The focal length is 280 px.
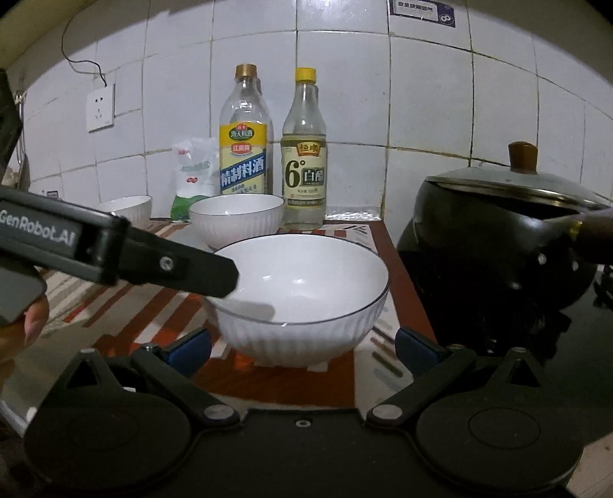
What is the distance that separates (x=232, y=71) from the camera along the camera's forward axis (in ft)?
1.296

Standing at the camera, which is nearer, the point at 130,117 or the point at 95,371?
the point at 95,371

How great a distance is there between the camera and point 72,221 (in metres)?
0.071

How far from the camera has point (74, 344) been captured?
0.170 meters

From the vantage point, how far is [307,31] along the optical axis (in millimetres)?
353

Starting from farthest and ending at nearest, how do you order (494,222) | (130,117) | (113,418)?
(130,117)
(494,222)
(113,418)

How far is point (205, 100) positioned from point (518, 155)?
1.591 ft

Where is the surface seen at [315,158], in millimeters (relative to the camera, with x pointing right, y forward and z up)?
(18, 385, 153)

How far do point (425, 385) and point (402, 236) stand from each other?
0.435 metres

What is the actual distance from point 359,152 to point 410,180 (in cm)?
9.8

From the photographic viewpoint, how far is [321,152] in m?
0.389

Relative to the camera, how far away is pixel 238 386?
159 millimetres

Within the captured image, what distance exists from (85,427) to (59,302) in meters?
0.285

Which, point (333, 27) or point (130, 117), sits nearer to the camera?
point (333, 27)

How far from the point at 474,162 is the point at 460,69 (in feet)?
0.554

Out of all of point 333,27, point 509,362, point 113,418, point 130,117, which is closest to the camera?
point 113,418

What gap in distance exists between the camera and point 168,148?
465mm

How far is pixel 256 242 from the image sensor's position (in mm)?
210

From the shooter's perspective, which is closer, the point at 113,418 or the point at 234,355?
the point at 113,418

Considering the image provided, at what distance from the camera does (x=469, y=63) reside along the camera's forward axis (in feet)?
1.093

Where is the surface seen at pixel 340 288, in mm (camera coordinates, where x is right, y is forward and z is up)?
(26, 192, -15)

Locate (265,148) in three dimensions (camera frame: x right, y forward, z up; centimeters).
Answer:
(-5.5, 40.1, 17.6)

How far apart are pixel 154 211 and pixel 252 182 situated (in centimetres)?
25.1
